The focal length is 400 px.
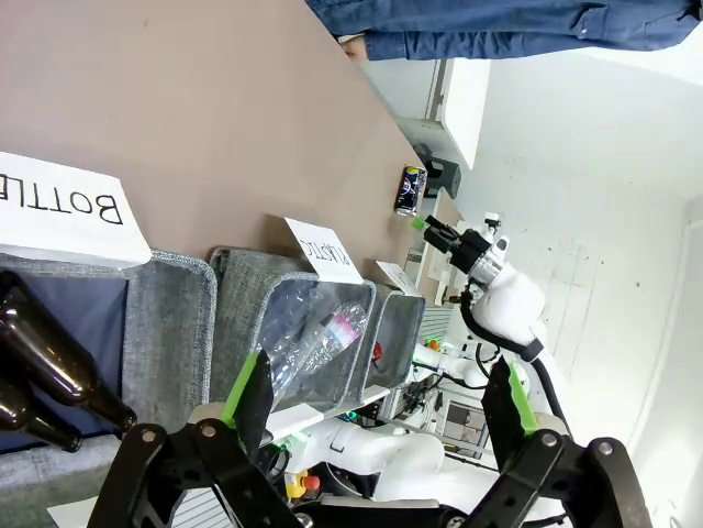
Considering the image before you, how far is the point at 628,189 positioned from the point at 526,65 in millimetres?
1698

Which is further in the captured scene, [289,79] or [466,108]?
[466,108]

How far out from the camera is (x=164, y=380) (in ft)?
1.175

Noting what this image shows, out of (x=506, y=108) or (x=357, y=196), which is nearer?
(x=357, y=196)

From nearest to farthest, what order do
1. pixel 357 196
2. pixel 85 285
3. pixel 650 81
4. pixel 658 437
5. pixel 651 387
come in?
pixel 85 285 < pixel 357 196 < pixel 650 81 < pixel 658 437 < pixel 651 387

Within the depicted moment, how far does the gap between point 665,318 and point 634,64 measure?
7.461 ft

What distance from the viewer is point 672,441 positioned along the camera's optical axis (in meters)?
2.251

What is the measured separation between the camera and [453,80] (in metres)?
1.142

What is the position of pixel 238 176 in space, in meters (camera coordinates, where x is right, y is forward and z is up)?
(-0.134, 0.452, 0.111)

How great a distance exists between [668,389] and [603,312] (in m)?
0.952

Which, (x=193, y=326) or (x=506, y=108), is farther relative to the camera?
(x=506, y=108)

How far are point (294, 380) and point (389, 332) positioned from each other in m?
0.363

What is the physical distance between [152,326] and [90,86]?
235mm

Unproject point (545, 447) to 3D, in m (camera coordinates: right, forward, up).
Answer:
(0.050, 0.088, -0.046)

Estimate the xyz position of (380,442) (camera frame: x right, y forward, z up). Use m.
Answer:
(0.068, 0.876, -0.406)

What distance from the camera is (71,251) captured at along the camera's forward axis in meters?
0.209

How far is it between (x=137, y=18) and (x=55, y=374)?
1.016 feet

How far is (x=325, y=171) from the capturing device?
2.025ft

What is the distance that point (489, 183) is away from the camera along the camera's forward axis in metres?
3.589

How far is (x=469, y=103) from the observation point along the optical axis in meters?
1.382

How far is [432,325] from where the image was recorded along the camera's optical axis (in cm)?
229.8

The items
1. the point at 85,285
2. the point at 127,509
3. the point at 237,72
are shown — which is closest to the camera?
the point at 127,509

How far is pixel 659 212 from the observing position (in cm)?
285.1
